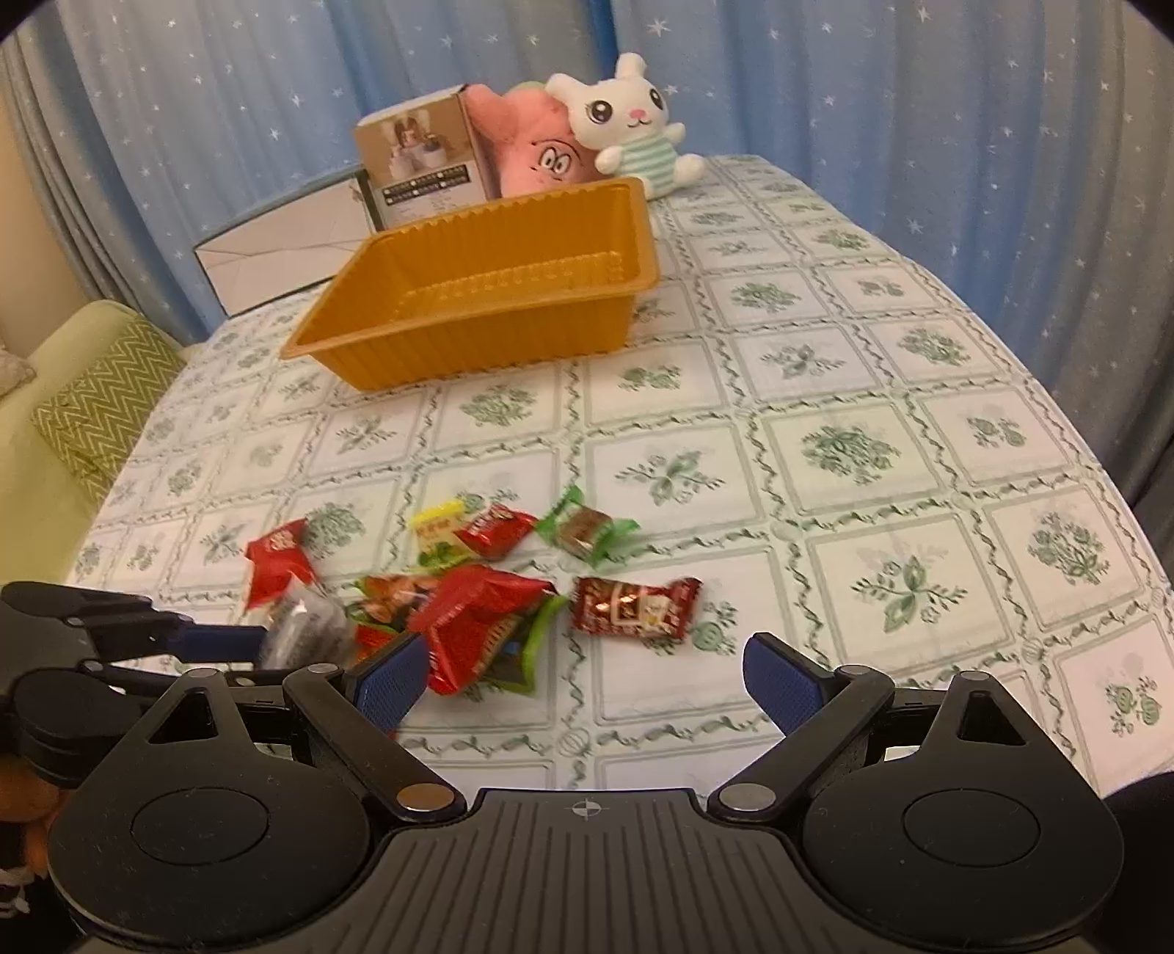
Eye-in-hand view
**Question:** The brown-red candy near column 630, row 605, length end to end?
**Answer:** 2.0 in

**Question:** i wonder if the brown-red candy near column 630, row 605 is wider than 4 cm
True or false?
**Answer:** false

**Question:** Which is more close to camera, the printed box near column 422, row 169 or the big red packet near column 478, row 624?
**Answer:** the big red packet

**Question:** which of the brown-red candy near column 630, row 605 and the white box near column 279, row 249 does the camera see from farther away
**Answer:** the white box

